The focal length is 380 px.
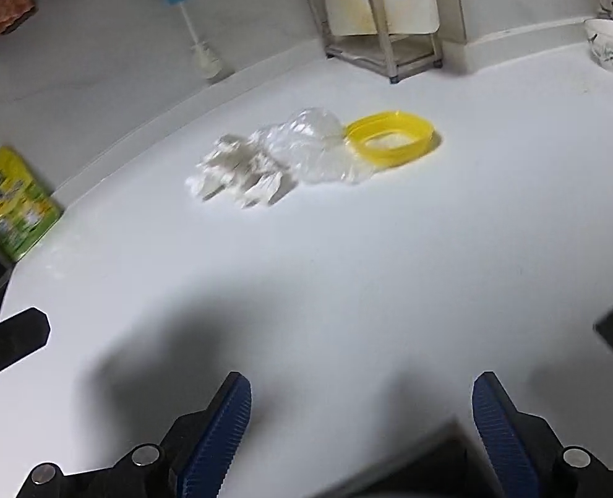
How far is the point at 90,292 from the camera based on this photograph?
0.361 m

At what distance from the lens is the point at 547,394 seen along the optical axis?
0.497 ft

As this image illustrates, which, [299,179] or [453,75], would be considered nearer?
[299,179]

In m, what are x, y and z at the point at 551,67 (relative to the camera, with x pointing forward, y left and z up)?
(0.378, -0.303, 0.249)

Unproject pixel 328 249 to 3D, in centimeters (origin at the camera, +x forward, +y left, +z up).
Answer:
(27.4, -1.6, 0.0)

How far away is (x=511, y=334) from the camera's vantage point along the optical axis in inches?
7.15

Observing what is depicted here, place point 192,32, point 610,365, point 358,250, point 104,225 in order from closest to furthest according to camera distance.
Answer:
point 610,365
point 358,250
point 104,225
point 192,32

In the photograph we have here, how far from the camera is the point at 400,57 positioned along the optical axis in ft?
1.428

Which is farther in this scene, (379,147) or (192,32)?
(192,32)

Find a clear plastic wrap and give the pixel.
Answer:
(309,144)

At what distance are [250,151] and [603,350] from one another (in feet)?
1.046

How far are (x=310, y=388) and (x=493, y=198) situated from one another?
0.185m

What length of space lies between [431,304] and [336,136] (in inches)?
7.72

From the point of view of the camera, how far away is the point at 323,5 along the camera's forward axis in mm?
528

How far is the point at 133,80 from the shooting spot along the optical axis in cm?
52.2

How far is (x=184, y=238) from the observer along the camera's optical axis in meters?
0.354

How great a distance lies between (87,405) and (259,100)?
1.519 ft

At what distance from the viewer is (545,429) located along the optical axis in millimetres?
72

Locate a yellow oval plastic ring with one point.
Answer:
(391, 133)
